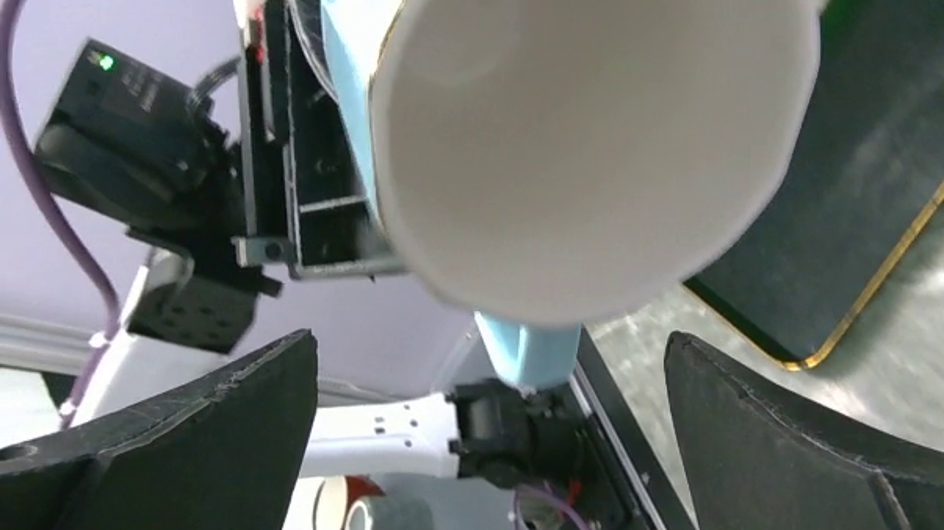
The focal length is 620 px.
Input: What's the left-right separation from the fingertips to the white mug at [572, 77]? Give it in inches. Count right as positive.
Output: 0.7
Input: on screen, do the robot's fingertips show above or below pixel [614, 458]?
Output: above
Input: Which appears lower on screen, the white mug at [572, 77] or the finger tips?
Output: the finger tips
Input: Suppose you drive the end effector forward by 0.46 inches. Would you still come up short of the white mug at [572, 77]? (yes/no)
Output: yes
